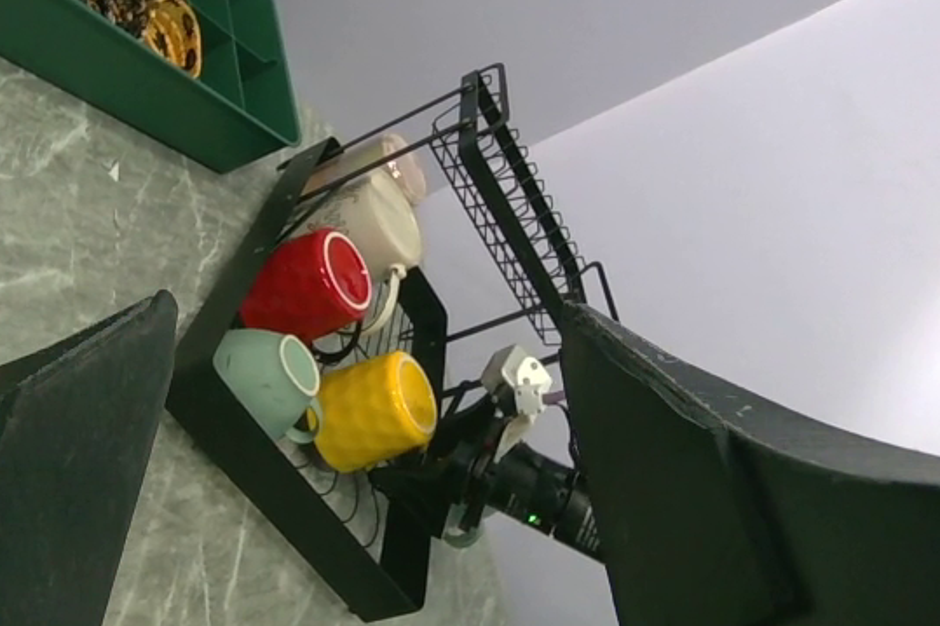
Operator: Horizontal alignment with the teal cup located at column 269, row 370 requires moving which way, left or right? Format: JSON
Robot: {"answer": "left"}
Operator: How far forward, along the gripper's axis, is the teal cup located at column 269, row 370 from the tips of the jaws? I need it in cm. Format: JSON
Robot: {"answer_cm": 14.6}
